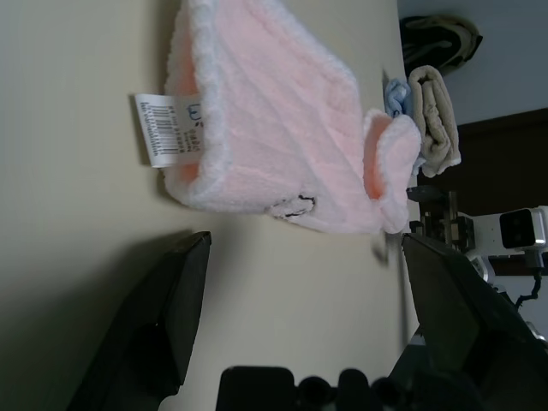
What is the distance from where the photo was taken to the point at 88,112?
9.7 centimetres

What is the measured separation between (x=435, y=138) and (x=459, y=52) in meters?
1.883

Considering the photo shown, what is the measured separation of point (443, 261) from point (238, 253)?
8.9 centimetres

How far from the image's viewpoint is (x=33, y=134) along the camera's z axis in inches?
3.29

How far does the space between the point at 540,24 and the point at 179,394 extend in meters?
2.532

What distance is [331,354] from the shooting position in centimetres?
24.1

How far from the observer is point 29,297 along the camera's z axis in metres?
0.079

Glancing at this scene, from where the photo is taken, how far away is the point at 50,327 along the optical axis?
8.3 cm

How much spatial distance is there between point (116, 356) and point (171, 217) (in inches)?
2.46

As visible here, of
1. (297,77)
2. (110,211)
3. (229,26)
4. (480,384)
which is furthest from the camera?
(297,77)

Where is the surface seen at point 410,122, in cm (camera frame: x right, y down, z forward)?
(12.8, -8.1, 31.5)

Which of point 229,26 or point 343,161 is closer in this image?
point 229,26

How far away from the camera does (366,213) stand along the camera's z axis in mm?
252

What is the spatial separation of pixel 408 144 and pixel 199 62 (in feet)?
0.862

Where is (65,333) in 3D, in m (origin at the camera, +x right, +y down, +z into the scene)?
(-0.053, 0.032, 0.085)

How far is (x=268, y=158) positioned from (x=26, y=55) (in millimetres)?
80

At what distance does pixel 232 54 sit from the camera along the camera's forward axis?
0.434 ft

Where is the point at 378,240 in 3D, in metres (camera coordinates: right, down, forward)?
(0.126, 0.038, 0.408)

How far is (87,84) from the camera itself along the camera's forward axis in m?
0.098

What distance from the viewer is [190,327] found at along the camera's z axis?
0.312 feet

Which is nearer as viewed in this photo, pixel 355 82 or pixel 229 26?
pixel 229 26

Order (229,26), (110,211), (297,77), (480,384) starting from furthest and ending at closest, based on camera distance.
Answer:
(297,77) > (229,26) > (110,211) > (480,384)
